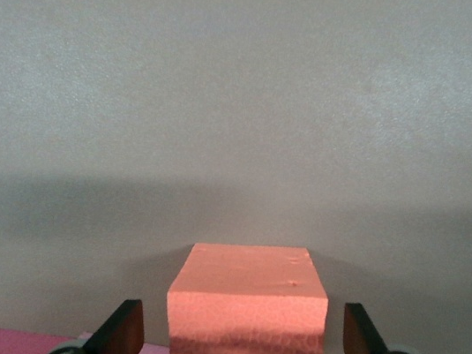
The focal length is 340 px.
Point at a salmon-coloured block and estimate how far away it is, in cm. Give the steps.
Location: (248, 305)
Opposite edges: (168, 321), (324, 321)
Size in pixels = 324 - 168 = 156 px
Real size ≈ 5.7 cm
Distance from the camera = focal length * real size / size in pixels = 340 * 5.7 / 156 = 12.4 cm
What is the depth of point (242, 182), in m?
0.176
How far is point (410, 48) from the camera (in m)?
0.169
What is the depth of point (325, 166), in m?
0.175
